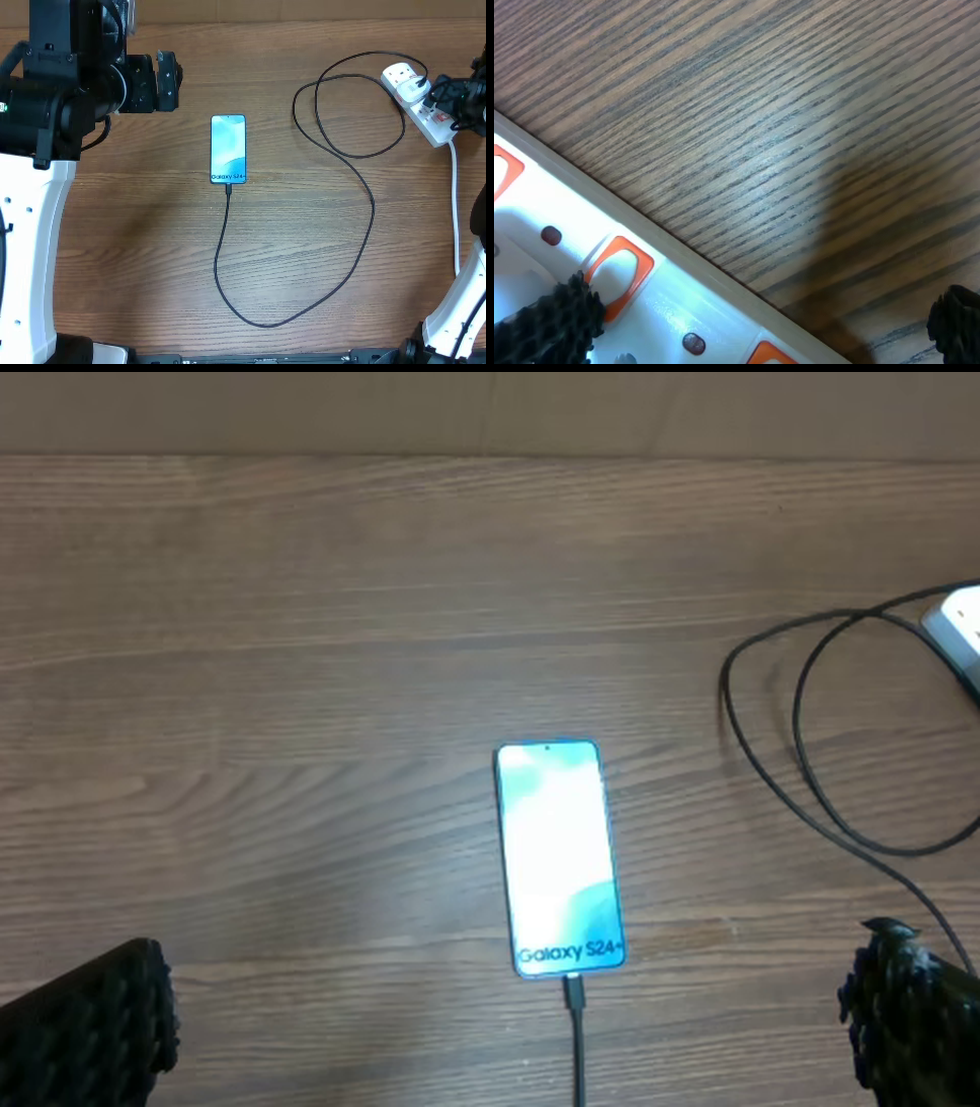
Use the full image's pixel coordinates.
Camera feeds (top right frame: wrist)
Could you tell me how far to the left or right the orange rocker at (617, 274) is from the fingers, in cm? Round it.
5 cm left to line up with the orange rocker at (617, 274).

